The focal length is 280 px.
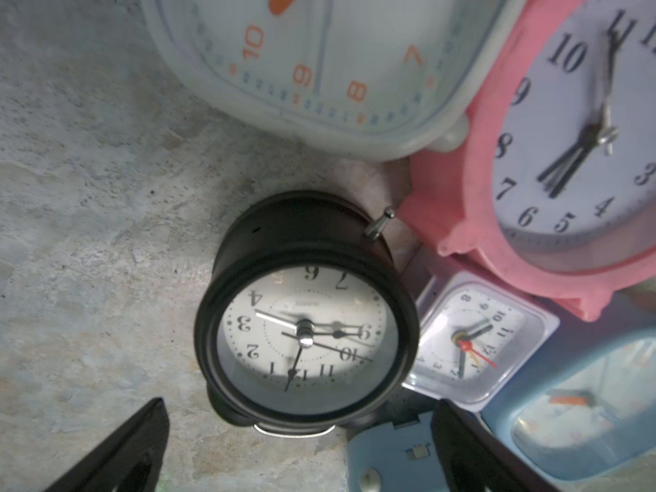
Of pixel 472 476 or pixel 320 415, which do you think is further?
pixel 320 415

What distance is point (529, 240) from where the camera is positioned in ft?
0.385

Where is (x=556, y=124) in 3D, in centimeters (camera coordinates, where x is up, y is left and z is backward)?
(4.0, -7.8, -10.6)

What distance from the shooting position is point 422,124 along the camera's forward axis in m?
0.085

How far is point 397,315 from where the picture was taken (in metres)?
0.102

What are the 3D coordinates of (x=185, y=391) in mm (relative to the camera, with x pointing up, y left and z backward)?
(-86, 90, -164)

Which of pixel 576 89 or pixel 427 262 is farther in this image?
pixel 427 262

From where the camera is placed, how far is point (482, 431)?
80 mm

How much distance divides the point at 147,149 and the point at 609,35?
6.41 inches

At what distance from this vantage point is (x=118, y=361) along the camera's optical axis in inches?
5.87

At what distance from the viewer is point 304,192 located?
12.2 centimetres

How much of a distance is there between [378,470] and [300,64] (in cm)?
18.9

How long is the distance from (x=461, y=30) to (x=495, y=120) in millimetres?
28

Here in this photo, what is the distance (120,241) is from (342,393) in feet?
0.396

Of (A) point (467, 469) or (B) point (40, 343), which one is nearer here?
(A) point (467, 469)

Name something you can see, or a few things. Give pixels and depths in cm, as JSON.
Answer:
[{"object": "pink round plastic clock", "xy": [592, 140], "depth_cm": 10.9}, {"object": "pale square plastic clock", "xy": [316, 50], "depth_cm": 8.2}]

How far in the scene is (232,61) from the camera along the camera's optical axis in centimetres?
8.1

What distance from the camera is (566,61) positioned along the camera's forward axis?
9.7 centimetres
